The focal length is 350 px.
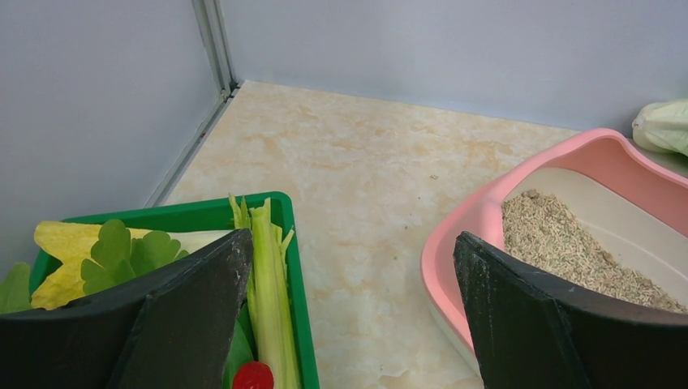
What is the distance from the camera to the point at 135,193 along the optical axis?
48.4 centimetres

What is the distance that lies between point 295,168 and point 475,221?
296 mm

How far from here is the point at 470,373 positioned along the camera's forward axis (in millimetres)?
344

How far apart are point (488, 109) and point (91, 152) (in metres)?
0.598

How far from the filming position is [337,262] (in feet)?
1.364

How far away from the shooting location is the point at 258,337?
0.945 ft

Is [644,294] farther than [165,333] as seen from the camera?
Yes

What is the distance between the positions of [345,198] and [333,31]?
28.8 centimetres

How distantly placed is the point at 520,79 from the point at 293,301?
51.2cm

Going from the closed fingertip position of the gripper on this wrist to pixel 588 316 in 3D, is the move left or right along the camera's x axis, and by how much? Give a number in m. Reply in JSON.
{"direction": "right", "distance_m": 0.045}

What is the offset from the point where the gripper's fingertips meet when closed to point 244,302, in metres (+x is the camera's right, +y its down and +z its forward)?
(-0.094, 0.077, 0.162)

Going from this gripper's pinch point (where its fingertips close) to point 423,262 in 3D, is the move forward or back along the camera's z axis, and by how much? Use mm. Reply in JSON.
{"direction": "forward", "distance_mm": 176}

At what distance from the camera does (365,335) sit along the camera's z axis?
36.3cm

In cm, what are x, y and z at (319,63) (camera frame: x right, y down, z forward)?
(-5.4, -23.1, 61.7)

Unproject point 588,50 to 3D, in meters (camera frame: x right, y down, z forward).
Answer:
(0.362, -0.218, 0.525)

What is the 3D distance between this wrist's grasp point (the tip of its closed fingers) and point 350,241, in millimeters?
288

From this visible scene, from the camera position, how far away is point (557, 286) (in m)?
0.088

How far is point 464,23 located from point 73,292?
1.894 ft

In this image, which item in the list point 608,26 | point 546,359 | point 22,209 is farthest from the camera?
point 608,26

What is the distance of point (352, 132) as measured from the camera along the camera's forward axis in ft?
1.864

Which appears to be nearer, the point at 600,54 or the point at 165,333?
the point at 165,333

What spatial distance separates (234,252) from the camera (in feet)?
0.422

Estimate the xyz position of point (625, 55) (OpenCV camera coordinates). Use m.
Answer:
(0.415, -0.210, 0.522)

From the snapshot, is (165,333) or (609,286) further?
(609,286)

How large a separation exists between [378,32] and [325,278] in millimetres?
396

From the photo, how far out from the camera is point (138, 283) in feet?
0.291

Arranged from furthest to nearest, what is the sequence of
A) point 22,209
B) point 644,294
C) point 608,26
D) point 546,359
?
point 608,26 > point 644,294 > point 22,209 > point 546,359
